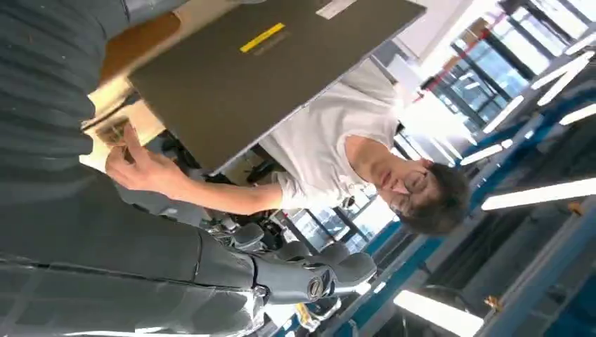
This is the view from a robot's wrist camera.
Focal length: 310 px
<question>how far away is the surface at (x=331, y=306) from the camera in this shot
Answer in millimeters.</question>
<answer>2044 millimeters</answer>
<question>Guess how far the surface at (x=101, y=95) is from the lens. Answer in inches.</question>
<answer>16.8 inches</answer>
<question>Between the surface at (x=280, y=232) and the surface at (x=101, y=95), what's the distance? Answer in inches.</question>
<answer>69.9 inches</answer>
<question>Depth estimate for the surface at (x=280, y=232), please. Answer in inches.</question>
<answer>83.1 inches</answer>
